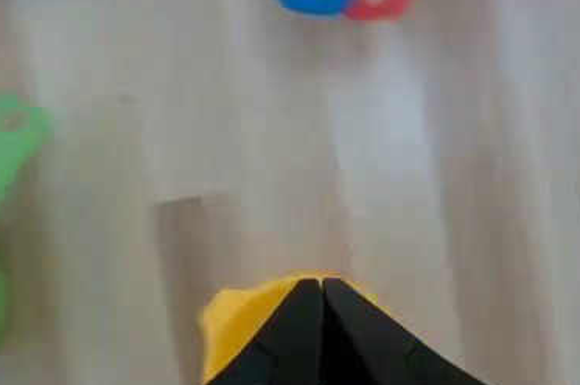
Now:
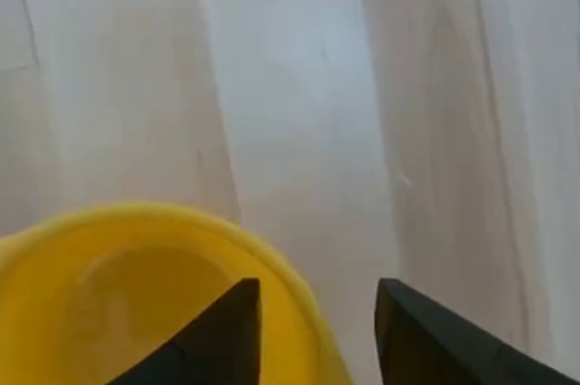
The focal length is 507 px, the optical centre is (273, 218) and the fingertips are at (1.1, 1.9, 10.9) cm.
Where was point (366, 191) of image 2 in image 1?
[434, 268]
